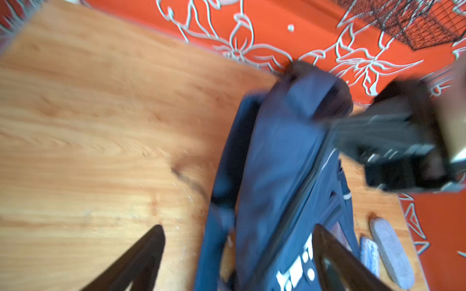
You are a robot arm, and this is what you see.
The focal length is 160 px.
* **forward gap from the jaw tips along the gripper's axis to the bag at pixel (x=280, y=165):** 7 cm
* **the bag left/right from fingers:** 5 cm to the right
